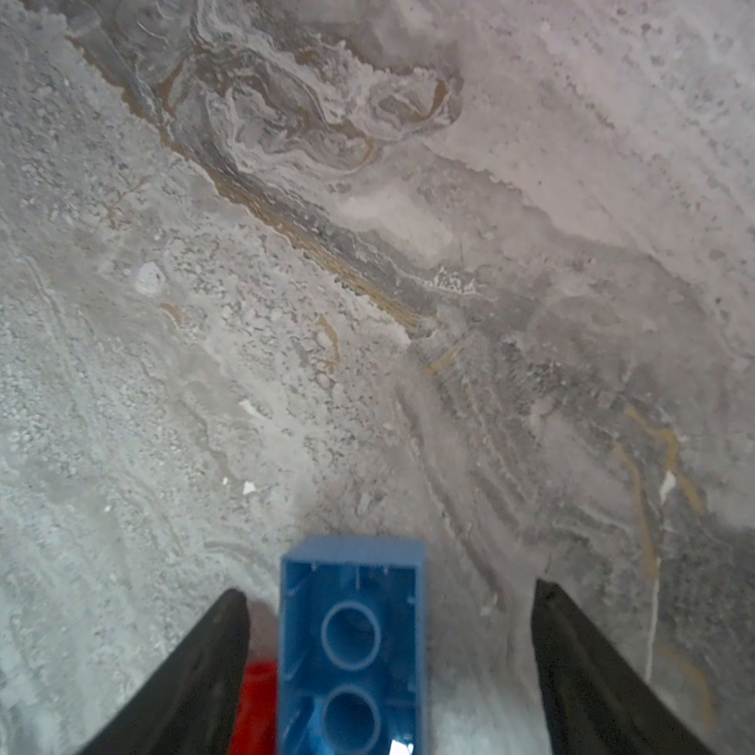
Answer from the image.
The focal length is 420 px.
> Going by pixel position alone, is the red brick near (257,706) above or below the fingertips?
below
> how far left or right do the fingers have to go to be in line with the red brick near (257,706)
left 3.0 cm
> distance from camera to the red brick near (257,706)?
approximately 10.2 cm
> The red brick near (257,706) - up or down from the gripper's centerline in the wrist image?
down
